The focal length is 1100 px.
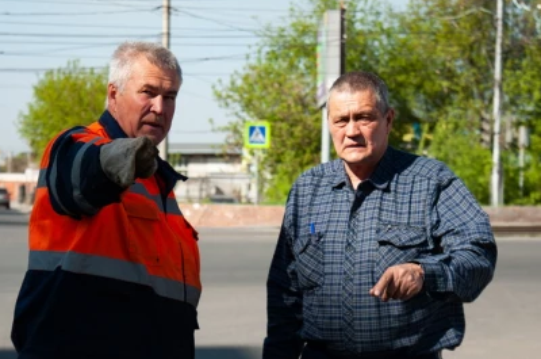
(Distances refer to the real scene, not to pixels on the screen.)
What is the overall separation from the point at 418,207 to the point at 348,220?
23 cm

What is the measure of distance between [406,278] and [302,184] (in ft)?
2.42

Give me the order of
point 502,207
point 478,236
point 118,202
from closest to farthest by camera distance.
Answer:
1. point 118,202
2. point 478,236
3. point 502,207

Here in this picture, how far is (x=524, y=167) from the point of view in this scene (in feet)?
132

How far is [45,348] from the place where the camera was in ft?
9.49

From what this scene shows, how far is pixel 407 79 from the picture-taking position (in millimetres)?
47531

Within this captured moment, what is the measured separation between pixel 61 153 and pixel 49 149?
0.10 meters

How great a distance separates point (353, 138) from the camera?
140 inches

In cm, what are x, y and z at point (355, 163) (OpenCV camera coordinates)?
(27, -5, 355)

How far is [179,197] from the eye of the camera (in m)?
53.1

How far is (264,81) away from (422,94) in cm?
890

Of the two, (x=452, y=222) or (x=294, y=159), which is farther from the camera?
(x=294, y=159)

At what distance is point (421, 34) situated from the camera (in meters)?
47.6

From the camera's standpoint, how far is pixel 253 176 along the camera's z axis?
4089 cm

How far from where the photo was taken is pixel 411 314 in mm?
3382

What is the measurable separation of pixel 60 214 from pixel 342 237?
100 centimetres

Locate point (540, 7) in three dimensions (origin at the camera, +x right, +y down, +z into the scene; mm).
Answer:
(10436, -6644, 43067)

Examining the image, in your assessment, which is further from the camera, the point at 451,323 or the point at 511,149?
the point at 511,149

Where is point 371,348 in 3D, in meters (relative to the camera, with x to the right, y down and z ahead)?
(0.31, 0.52, 3.40)

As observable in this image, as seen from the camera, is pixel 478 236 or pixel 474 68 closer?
pixel 478 236

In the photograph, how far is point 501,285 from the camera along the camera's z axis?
51.0ft

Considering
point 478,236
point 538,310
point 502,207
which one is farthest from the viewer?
point 502,207

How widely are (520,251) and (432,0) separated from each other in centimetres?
2746
